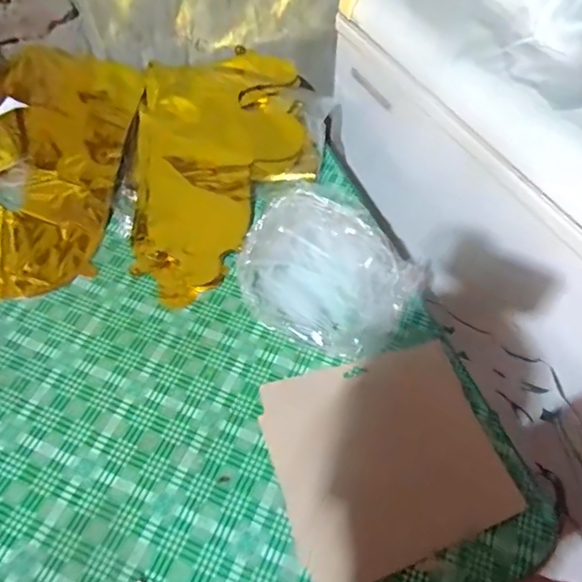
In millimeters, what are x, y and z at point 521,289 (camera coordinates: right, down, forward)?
(279, -1, 594)

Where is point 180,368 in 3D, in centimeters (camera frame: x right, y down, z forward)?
(-10.8, 7.8, 51.9)

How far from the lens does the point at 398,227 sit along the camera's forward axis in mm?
778

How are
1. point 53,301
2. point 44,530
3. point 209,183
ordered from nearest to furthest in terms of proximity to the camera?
point 44,530, point 53,301, point 209,183

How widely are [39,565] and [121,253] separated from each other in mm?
310

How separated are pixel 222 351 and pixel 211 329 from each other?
2.8 centimetres

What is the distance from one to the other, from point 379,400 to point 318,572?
0.559 ft

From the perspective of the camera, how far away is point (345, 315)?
52.7 centimetres

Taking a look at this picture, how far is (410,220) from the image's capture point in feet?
2.483

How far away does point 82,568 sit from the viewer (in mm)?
425

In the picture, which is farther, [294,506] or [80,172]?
[80,172]

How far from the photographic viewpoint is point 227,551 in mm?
426

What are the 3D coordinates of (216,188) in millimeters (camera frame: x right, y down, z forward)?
(-89, -125, 632)

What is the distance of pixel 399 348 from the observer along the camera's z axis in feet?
1.703

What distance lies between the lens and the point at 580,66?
0.512 meters

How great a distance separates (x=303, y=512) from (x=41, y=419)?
0.845ft

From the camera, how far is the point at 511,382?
690 mm

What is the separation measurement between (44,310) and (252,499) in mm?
298

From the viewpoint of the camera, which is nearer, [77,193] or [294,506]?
[294,506]

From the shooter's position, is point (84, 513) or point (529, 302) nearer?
point (84, 513)

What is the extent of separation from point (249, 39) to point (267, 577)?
734 millimetres

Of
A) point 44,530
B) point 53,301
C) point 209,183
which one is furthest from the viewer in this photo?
point 209,183

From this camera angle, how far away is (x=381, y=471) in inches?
20.37
